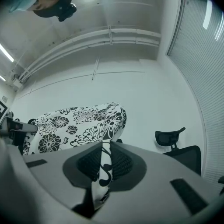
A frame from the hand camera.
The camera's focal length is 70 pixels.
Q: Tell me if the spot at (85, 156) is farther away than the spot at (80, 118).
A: No
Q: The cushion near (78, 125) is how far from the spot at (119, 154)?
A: Approx. 17.8 cm
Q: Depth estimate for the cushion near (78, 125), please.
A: Approx. 20.6 cm
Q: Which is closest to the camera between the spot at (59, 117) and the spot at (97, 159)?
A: The spot at (97, 159)
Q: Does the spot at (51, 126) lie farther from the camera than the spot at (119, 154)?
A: Yes
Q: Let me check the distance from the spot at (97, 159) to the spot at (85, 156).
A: Approx. 2.7 cm
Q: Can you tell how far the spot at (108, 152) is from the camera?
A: Approx. 9.5 cm
